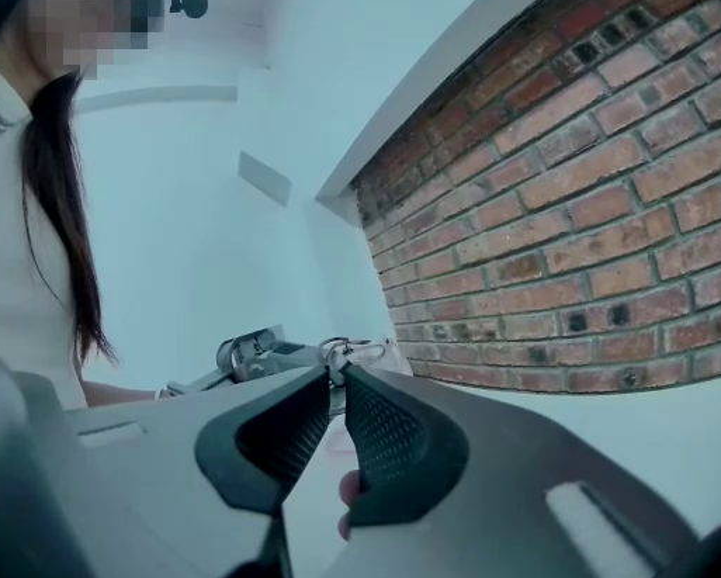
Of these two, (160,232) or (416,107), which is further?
(160,232)

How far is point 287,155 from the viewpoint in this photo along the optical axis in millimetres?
662

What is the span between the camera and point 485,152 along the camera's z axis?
35.1 cm

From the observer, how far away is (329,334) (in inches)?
26.02

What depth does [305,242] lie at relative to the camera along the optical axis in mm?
668

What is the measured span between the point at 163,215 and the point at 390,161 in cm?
74.3

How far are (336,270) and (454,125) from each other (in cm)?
52.8

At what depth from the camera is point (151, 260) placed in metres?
0.472

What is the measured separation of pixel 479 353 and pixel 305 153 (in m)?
0.787

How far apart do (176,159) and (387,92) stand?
29.46 inches

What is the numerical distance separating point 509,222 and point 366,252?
1.535 feet

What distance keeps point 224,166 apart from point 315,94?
402 mm

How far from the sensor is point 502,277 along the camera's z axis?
1.301ft

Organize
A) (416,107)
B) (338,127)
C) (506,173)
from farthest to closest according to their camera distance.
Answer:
(338,127)
(416,107)
(506,173)

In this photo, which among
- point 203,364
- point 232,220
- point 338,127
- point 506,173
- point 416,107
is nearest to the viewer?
point 506,173

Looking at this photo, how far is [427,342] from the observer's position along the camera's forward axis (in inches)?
24.05

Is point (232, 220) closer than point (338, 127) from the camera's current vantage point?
No

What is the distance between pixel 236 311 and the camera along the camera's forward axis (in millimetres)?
569

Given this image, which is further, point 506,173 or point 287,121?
point 287,121

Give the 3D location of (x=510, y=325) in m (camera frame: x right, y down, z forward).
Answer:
(0.314, 0.082, 0.400)

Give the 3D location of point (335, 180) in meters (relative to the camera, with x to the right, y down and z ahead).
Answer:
(-0.075, -0.333, 0.596)

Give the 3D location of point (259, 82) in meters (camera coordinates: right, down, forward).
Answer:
(-0.450, -0.934, 0.636)

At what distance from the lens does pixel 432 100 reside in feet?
1.284
